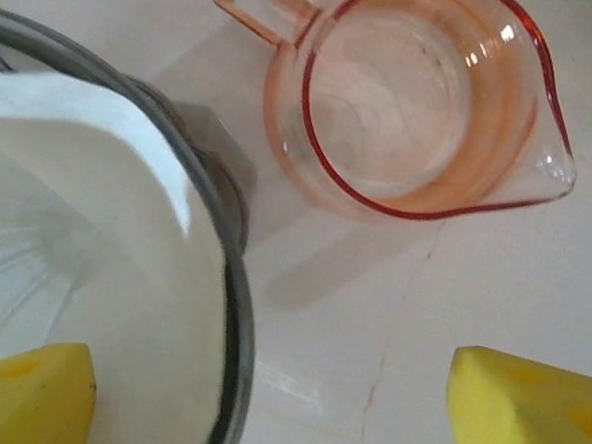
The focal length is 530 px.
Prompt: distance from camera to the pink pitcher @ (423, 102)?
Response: about 24.1 cm

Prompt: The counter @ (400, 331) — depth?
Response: about 26.2 cm

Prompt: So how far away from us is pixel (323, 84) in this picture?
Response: about 23.8 cm

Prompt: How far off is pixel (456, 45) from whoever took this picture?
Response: about 23.6 cm

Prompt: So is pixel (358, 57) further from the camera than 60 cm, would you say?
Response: no

